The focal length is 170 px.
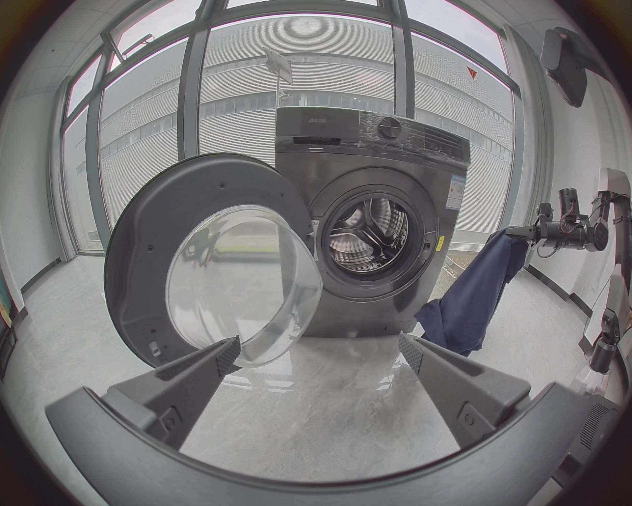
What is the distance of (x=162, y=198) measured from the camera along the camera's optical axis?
0.505 feet

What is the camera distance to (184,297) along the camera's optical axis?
20.4 cm

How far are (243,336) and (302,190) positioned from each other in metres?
0.380

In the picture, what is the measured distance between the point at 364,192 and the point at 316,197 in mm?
130

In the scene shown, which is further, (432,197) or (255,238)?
(432,197)

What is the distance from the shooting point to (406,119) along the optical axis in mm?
351

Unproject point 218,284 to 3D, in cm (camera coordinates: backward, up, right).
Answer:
(-25.0, -5.1, -15.7)

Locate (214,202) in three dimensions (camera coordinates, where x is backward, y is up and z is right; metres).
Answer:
(-0.215, 0.072, -0.143)

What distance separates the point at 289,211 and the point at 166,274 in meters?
0.253

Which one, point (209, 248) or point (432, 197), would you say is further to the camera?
point (432, 197)

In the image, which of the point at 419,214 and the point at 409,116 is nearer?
the point at 419,214

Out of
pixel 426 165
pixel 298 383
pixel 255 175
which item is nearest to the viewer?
pixel 255 175

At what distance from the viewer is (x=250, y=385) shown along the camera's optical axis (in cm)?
49.4

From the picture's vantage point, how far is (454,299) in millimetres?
342

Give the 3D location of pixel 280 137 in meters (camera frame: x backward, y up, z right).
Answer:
(-0.370, 0.284, -0.087)

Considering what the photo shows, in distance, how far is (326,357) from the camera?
0.623 meters

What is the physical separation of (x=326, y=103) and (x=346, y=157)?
0.882m

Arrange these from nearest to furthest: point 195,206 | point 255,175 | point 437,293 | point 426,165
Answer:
point 195,206 < point 255,175 < point 426,165 < point 437,293

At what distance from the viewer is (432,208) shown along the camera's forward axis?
1.497 ft

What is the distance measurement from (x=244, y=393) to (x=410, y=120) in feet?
3.234

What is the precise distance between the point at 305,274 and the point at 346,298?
0.965 feet

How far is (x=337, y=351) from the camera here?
653 millimetres

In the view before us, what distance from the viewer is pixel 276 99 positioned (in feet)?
2.870
